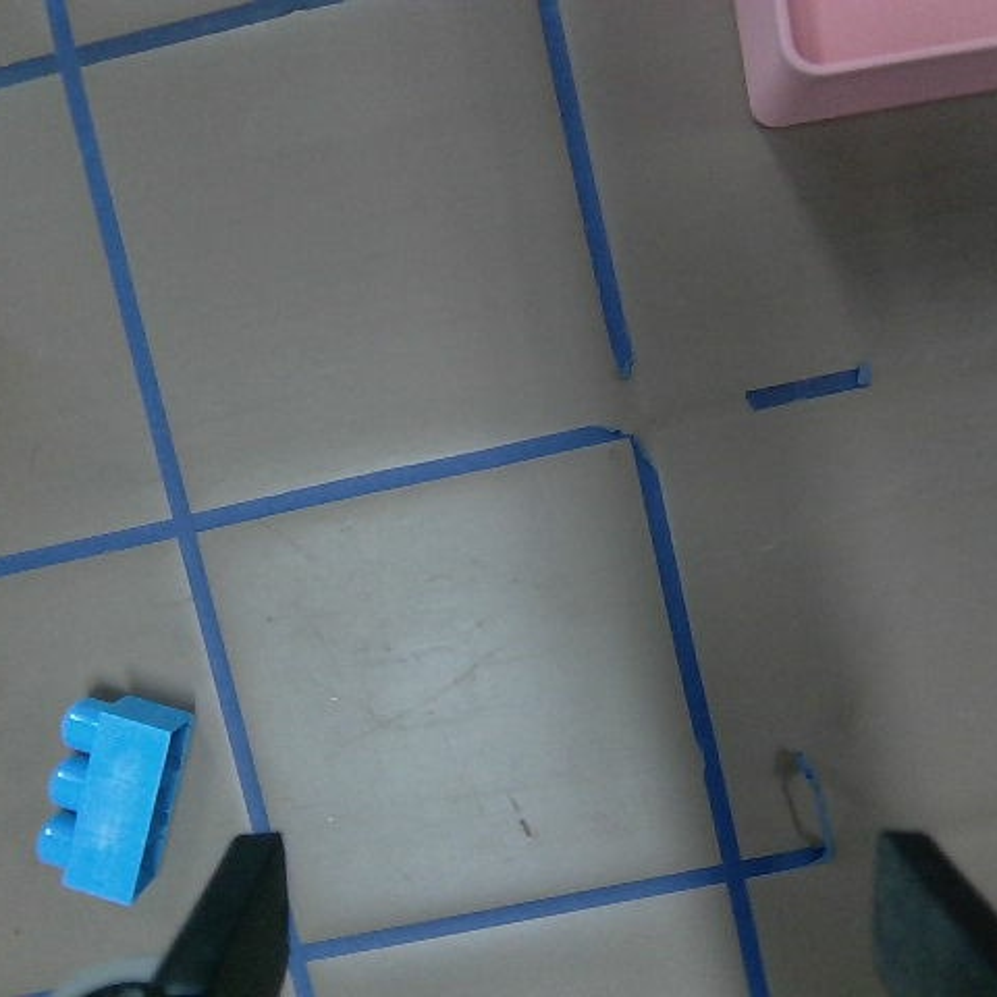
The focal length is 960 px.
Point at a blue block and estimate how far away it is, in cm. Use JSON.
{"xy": [117, 788], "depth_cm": 48.1}
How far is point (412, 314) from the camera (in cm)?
48.6
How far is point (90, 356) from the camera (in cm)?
49.5
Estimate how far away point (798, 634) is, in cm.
49.1
